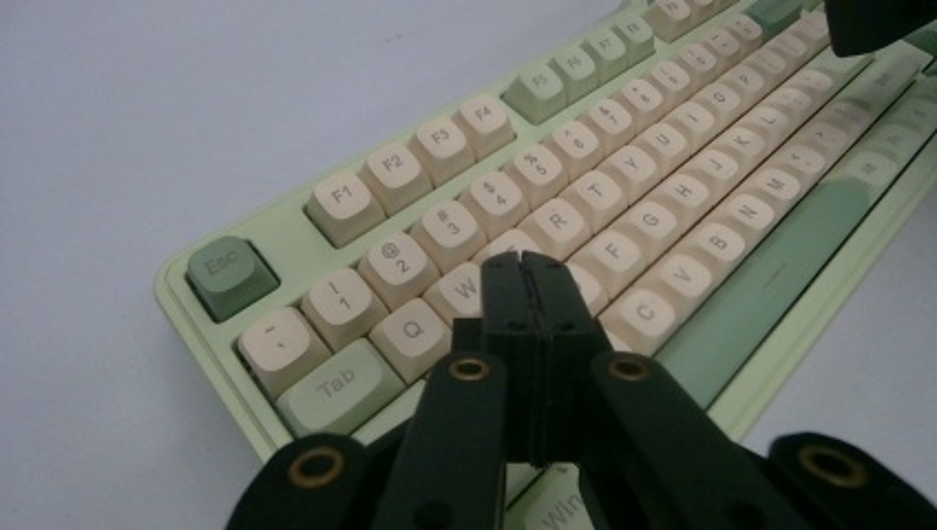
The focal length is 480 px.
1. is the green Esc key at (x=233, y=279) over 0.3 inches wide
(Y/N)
Y.
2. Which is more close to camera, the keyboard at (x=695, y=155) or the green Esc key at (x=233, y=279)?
The green Esc key.
